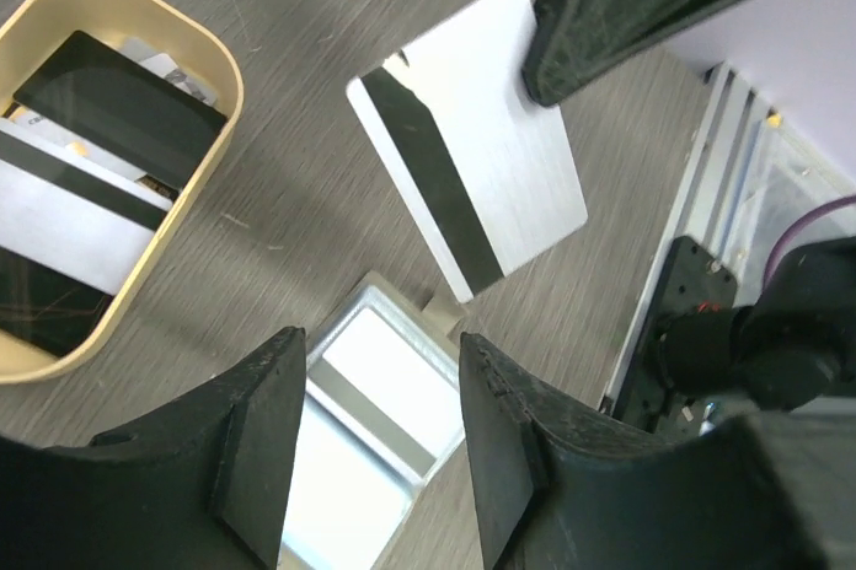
Give the lateral move that would center the gripper on the white credit card @ [471, 143].
Answer:
2.5 cm to the right.
Tell me how much farther the gripper must advance to line up with the white credit card @ [471, 143].
Answer:
4.2 cm.
